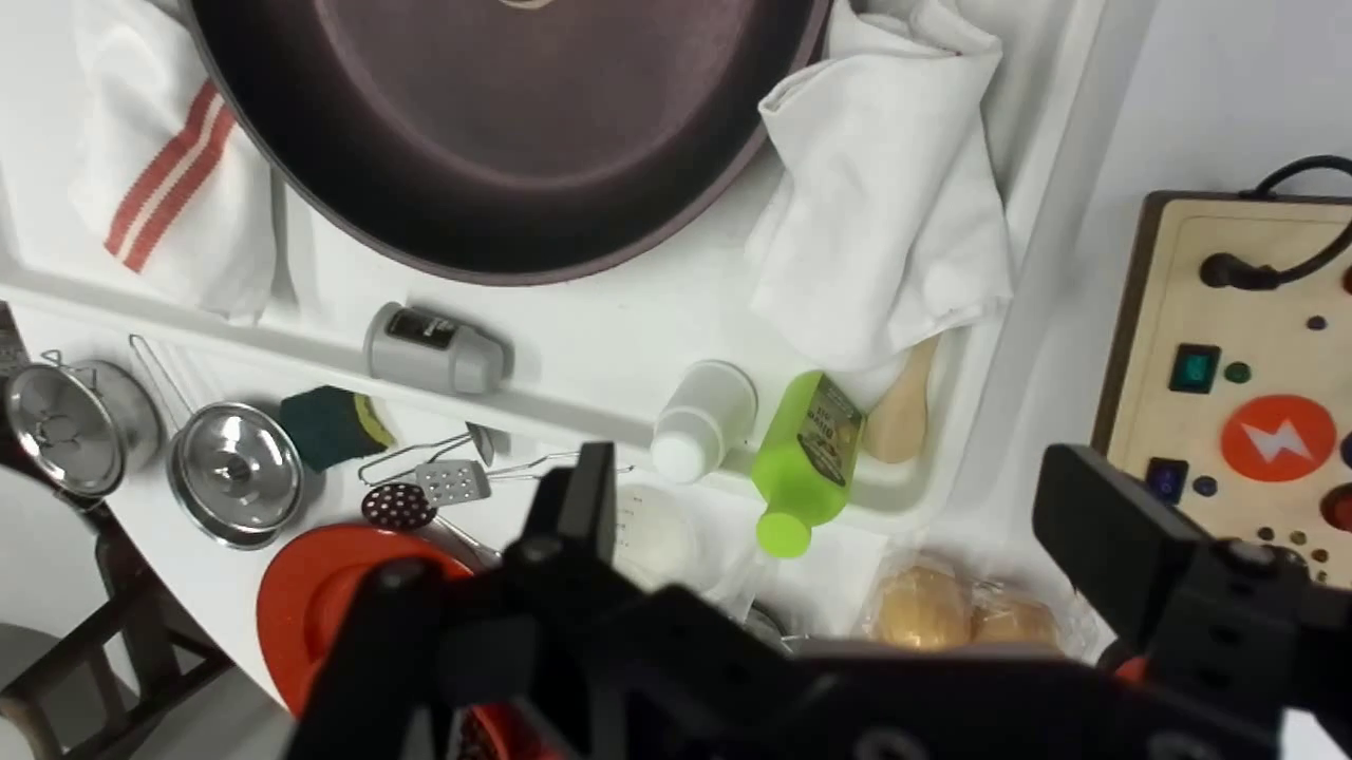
Operator: Imagine looking back at the camera from the far side of the scene. Would the grey shaker at (x=434, y=347) be on your right or left compared to the wooden spoon at (x=903, y=412)?
Robot: right
Operator: Turn this picture upside down. Is the green bottle at (x=808, y=454) then on the right or left of the grey shaker at (x=434, y=347)?
Robot: left
